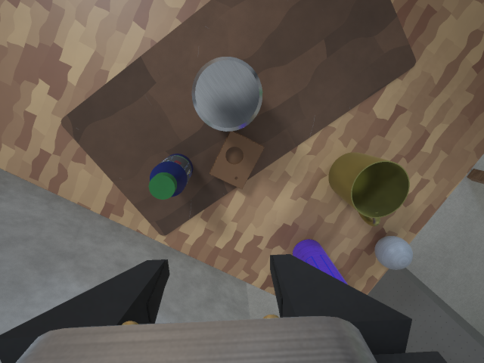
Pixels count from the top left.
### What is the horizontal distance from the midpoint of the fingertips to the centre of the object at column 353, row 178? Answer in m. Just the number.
0.208

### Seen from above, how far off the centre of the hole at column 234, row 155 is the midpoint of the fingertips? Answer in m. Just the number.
0.017

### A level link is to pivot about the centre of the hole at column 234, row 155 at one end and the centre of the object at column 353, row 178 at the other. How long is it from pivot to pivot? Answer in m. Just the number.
0.195

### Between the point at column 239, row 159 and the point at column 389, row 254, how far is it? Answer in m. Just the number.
0.286

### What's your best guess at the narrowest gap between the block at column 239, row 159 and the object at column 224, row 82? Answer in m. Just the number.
0.005

